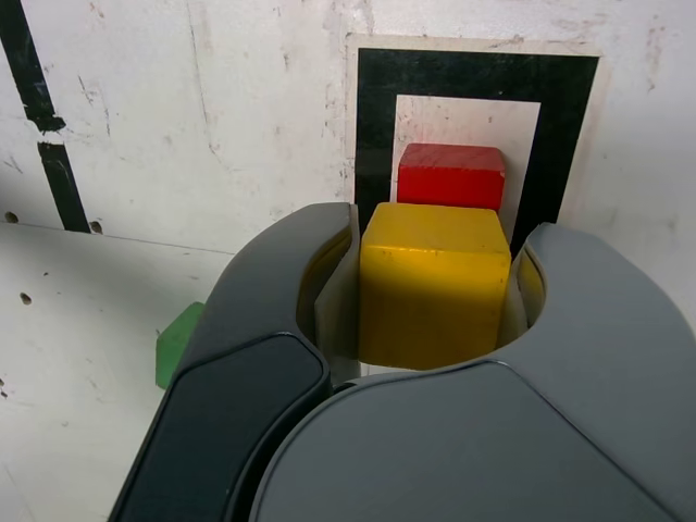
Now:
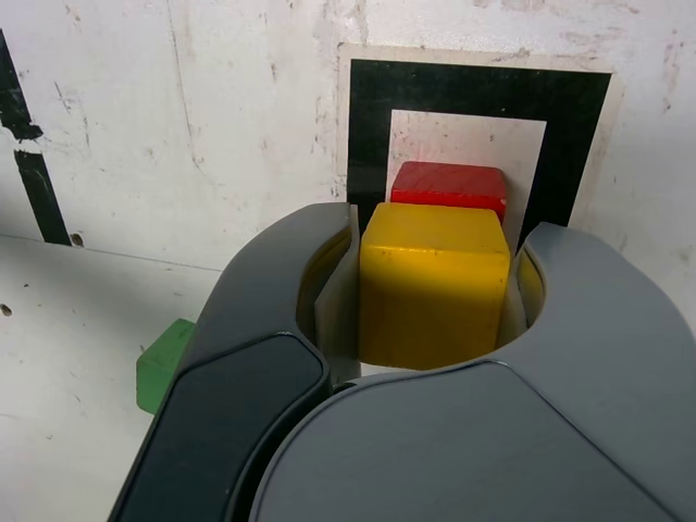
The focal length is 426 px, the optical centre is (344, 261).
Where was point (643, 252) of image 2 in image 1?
[632, 224]
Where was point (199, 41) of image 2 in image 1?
[216, 34]
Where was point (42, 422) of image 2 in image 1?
[59, 409]
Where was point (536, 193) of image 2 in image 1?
[532, 171]
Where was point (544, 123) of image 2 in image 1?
[538, 104]
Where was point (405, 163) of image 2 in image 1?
[409, 145]
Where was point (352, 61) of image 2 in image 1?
[360, 50]
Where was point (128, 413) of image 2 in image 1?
[144, 398]
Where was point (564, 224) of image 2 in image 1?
[559, 202]
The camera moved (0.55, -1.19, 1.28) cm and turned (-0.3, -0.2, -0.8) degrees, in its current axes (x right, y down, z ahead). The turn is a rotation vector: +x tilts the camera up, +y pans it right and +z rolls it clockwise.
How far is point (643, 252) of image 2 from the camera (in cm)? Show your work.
Same point in image 1: (632, 224)
Lens distortion: small
Corrected for the turn = (632, 224) rotated by (0.3, 0.2, 0.8) degrees = (635, 226)
Disparity in y = 226 − 252 = -26 px
Pixels from centre = 226 − 261 = -35 px
Depth = (focal length × move down − pixels from centre × move ahead) / disparity = (426 × (-1.19) − (-35) × 1.28) / (-26) = (-506.94 − (-44.8)) / (-26) = -462.14 / (-26) = 17.8 cm
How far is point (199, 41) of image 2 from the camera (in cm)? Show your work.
Same point in image 1: (216, 34)
Lens distortion: small
Corrected for the turn = (216, 34) rotated by (0.3, 0.2, 0.8) degrees = (220, 30)
Disparity in x = 220 − 199 = 21 px
Pixels from centre = 220 − 344 = -124 px
Depth = (focal length × move right − pixels from centre × move ahead) / disparity = (426 × 0.55 − (-124) × 1.28) / 21 = (234.3 − (-158.72)) / 21 = 393.02 / 21 = 18.7 cm
